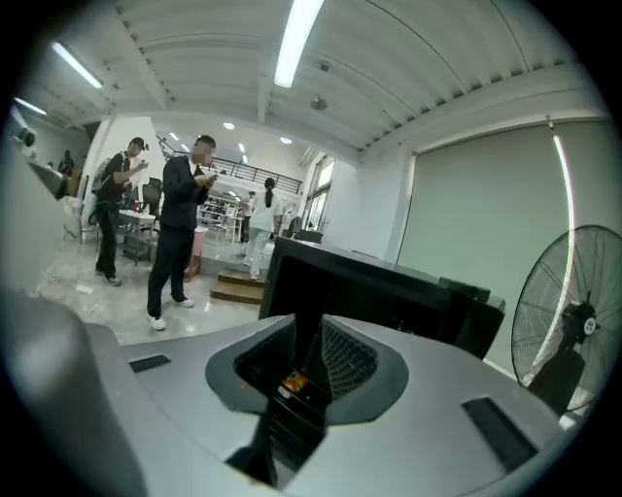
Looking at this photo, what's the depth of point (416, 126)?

1354 mm or so.

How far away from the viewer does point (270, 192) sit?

Its depth is about 2252 mm.

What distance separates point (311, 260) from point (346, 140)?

Close to 3054 mm.

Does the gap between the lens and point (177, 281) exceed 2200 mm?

no

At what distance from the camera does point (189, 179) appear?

The camera is 923 mm from point (189, 179).

